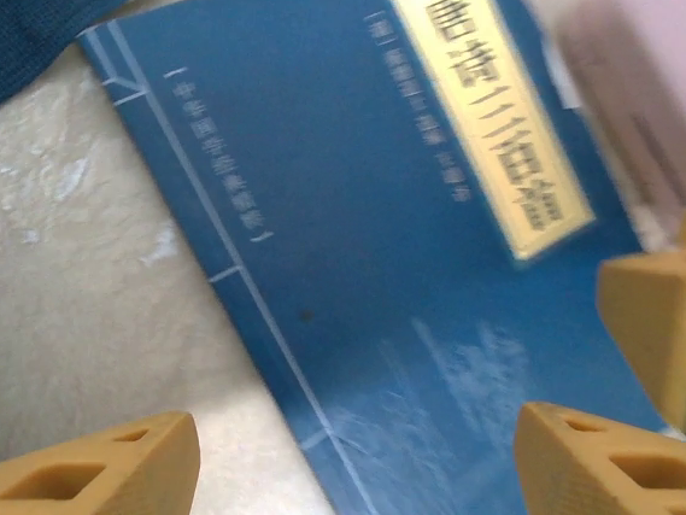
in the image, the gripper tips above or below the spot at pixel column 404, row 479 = Above.
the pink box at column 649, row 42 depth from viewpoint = 163 mm.
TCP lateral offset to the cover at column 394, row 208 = 12 mm to the right.
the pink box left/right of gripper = Right.
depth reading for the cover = 135 mm.
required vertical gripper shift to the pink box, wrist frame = 68 mm up.
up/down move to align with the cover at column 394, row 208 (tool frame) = 25 mm up.
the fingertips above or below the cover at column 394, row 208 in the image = Below.
